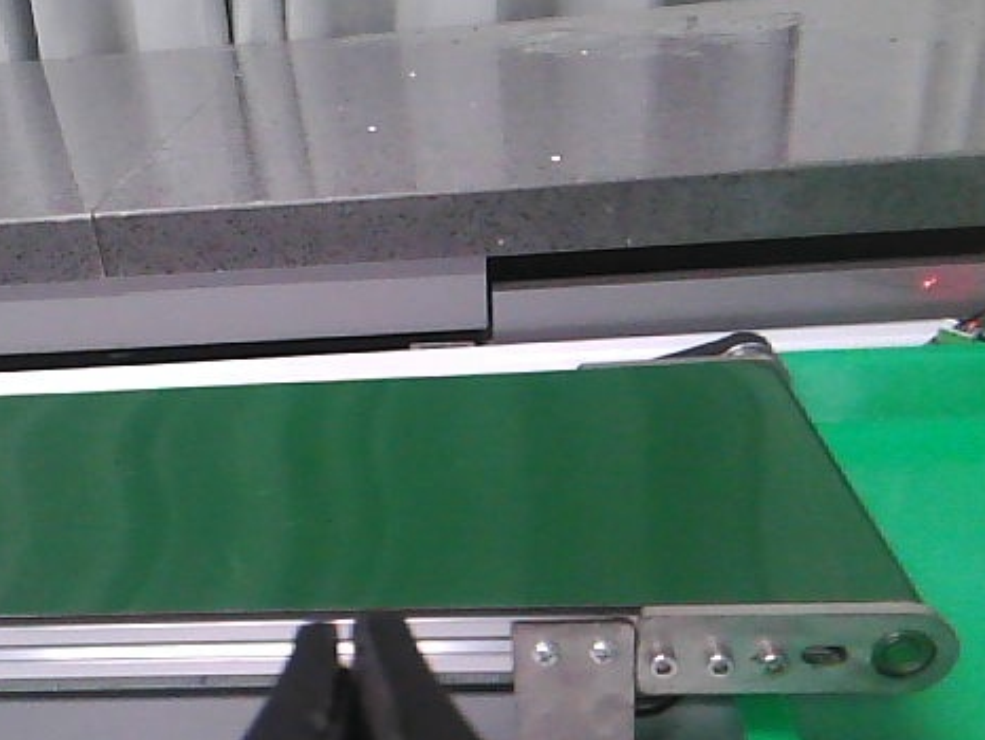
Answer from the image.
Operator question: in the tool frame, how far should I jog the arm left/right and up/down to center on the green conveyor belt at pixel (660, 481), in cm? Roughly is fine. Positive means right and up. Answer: 10, -7
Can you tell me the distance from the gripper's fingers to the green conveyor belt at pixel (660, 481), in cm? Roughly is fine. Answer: 25
